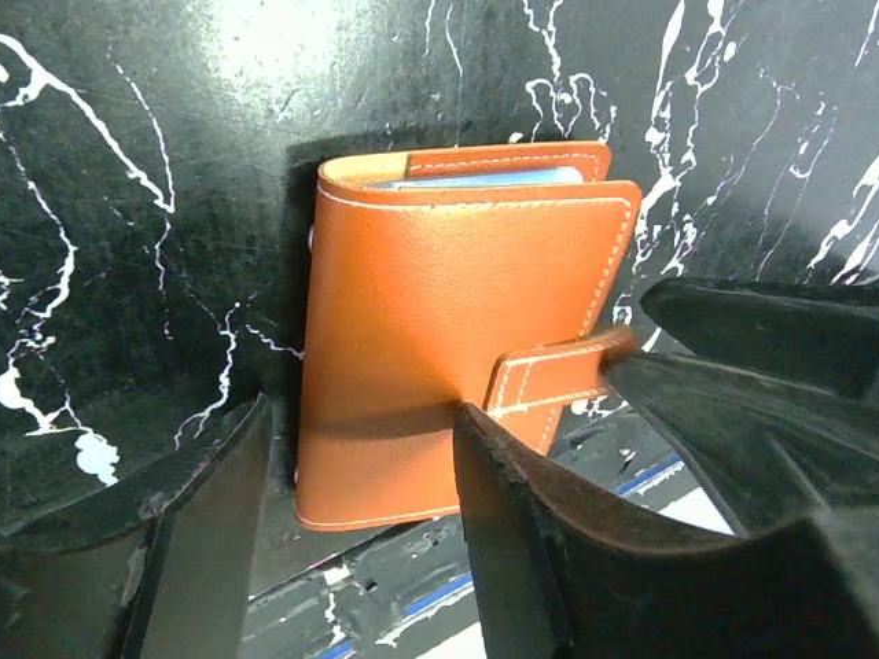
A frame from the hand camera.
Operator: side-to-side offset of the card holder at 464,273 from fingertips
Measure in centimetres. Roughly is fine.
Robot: right by 2
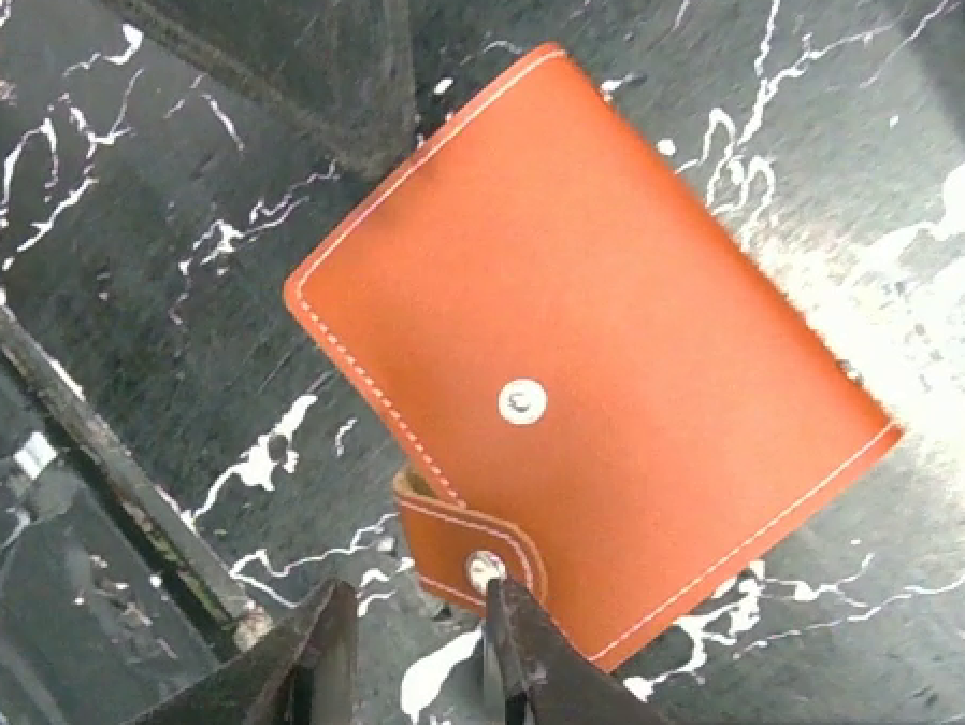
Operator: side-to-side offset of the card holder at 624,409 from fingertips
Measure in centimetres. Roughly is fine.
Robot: right by 4
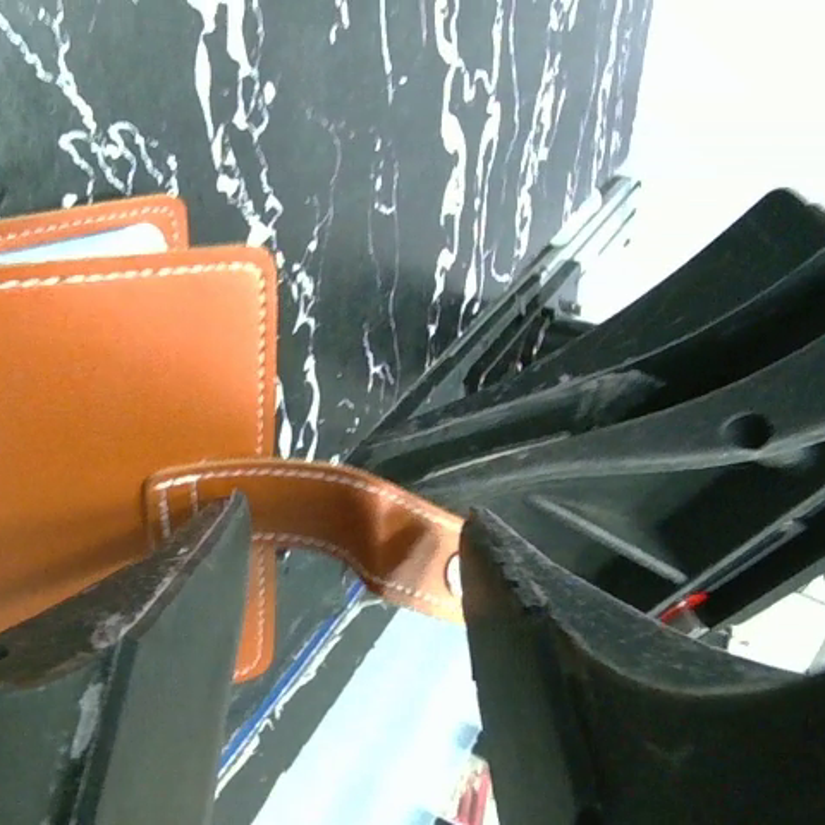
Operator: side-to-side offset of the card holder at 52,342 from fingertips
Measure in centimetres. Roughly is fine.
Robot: left by 5
